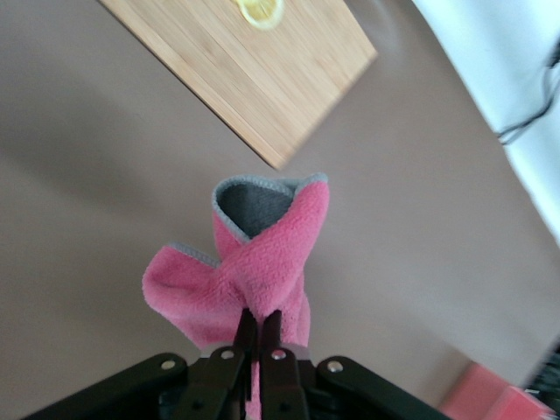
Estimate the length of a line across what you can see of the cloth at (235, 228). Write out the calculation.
Physical span ≈ 7.4 cm
Edges: (234, 176), (237, 324)
Span in the image = √((237 − 234)² + (324 − 176)²) = 148 px
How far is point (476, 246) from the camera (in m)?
0.77
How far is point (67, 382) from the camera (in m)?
0.48
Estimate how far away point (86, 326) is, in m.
0.47
